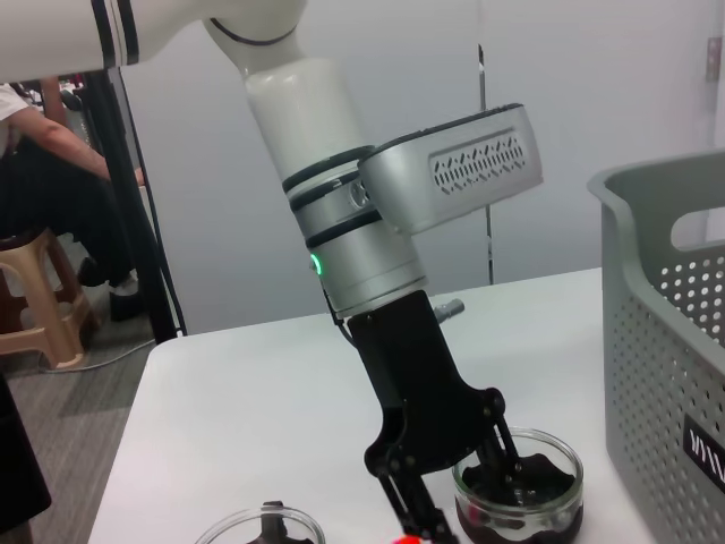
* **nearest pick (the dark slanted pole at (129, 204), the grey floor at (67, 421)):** dark slanted pole
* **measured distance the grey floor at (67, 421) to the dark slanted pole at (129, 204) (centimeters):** 118.3
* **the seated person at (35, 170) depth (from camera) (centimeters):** 208.7
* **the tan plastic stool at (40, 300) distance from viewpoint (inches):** 82.9
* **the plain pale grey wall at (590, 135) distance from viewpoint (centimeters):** 75.5
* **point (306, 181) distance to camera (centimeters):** 34.9
